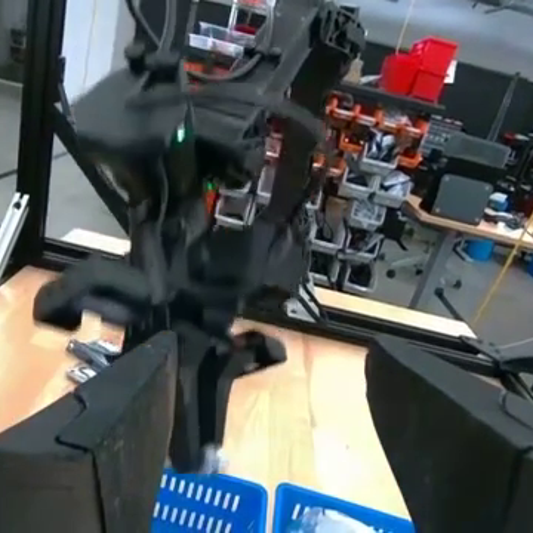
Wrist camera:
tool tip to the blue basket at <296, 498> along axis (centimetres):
17.0
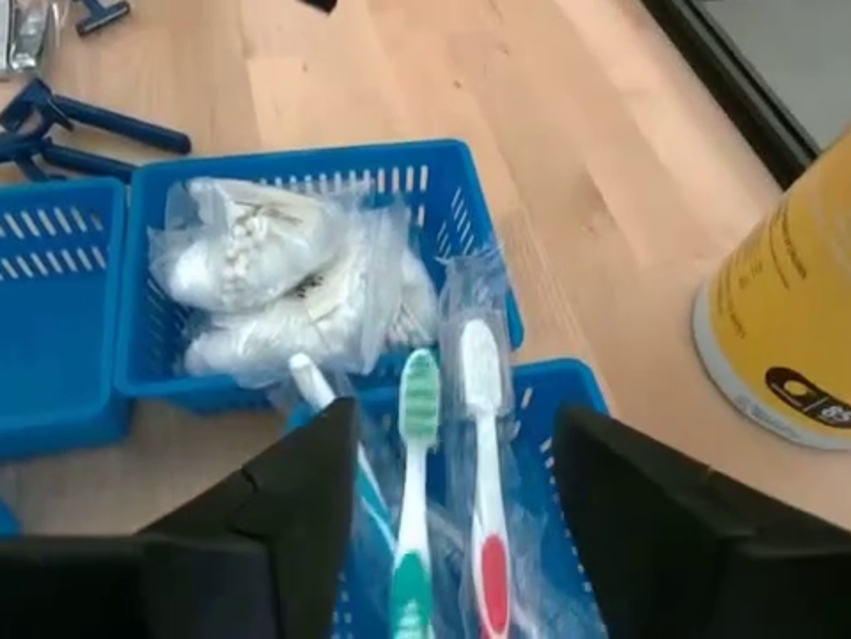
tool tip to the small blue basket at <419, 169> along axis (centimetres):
18.1
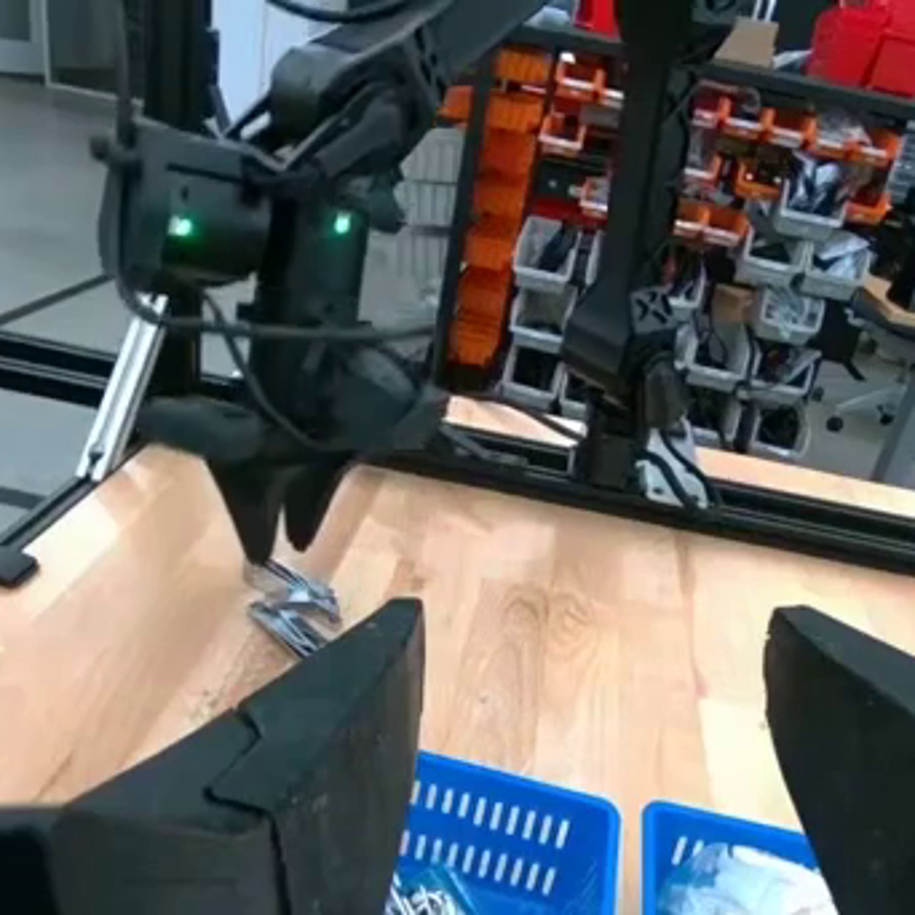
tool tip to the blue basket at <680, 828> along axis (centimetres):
18.1
